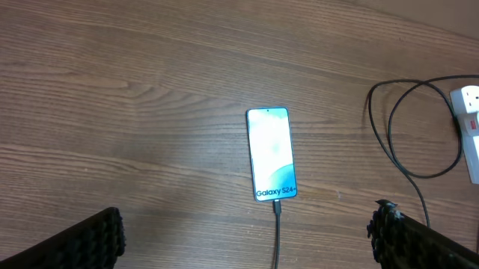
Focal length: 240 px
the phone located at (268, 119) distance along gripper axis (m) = 0.32
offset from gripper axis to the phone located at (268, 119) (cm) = right by 5 / down by 9
